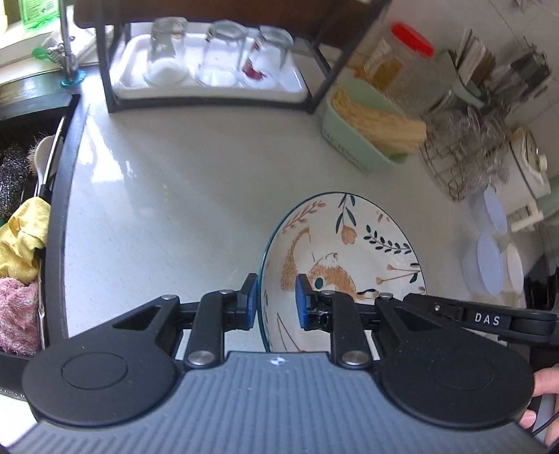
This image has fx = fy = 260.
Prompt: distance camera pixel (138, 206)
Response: The range from the camera to pixel (138, 206) is 24 centimeters.

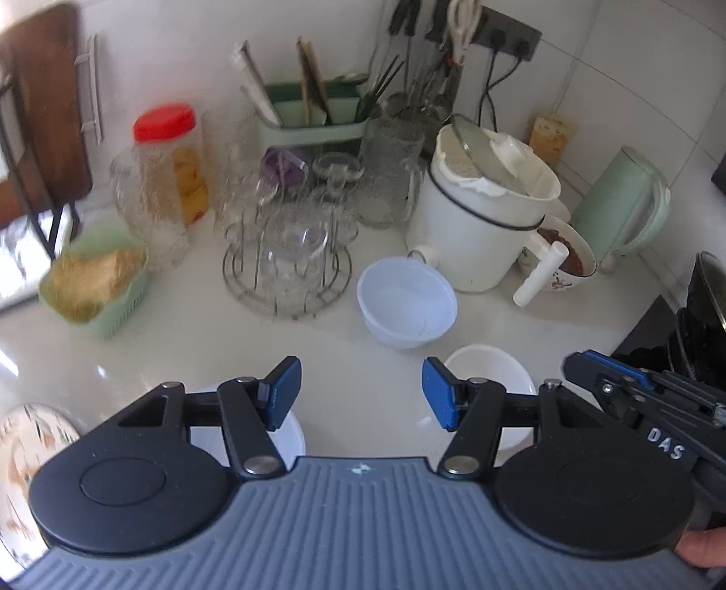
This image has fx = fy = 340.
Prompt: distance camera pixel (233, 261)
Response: The range from the camera to pixel (233, 261) is 42 centimeters.

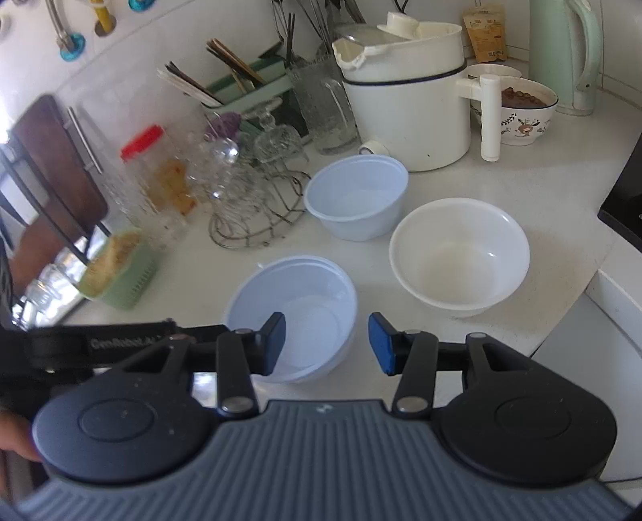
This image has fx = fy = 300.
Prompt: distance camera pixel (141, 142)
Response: The range from the camera to pixel (141, 142) is 40 centimeters.

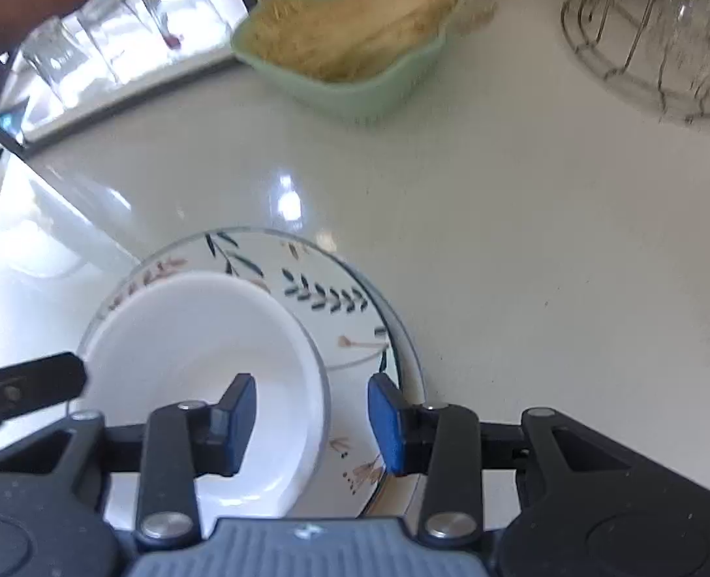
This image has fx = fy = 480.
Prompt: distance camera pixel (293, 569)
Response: The range from the camera to pixel (293, 569) is 5 centimeters.

